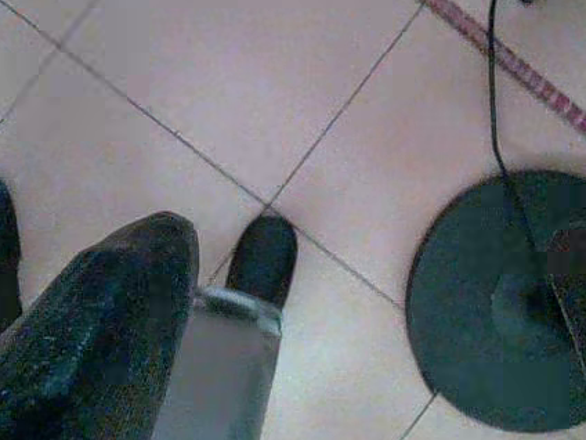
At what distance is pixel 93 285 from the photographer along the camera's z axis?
70 millimetres

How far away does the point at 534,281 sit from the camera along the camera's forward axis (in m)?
0.627

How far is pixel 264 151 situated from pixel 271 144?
0.036ft

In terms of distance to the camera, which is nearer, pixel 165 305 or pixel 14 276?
pixel 165 305

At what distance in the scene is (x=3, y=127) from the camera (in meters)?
0.630

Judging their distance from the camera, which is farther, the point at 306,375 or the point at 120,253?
the point at 306,375

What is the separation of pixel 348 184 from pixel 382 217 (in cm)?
5.4

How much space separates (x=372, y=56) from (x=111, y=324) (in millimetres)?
598

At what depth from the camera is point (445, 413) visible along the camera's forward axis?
65.1 cm

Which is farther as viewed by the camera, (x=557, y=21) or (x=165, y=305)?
(x=557, y=21)

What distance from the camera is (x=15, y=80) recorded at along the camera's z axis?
0.625 m

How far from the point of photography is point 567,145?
63.1cm

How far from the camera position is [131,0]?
0.614 m

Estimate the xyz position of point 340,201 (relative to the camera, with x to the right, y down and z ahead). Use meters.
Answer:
(0.055, -0.021, 0.640)

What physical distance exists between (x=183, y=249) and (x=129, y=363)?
0.083ft

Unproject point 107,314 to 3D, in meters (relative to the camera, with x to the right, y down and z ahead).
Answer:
(-0.022, 0.011, 0.067)

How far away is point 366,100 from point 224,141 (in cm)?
16.7

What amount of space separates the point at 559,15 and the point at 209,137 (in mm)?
419

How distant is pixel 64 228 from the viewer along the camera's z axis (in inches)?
25.44

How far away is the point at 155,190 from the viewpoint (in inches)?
25.26

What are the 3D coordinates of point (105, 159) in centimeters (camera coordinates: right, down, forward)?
(-20.8, -6.7, 63.6)
